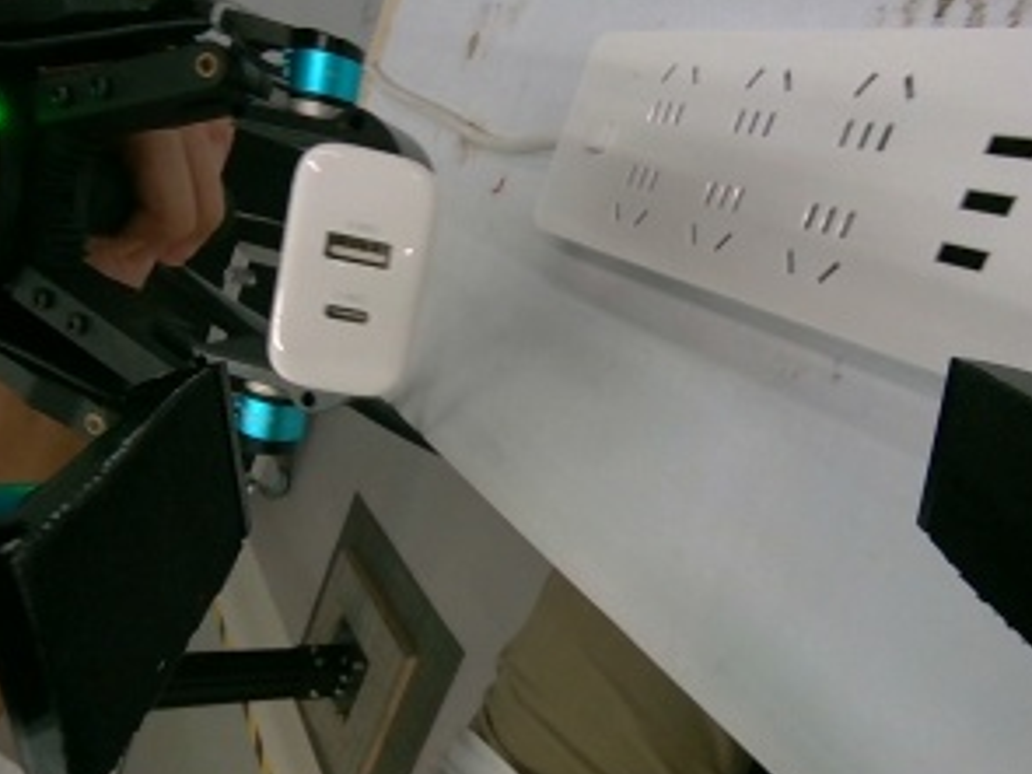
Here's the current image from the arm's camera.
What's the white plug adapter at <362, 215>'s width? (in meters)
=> 0.027 meters
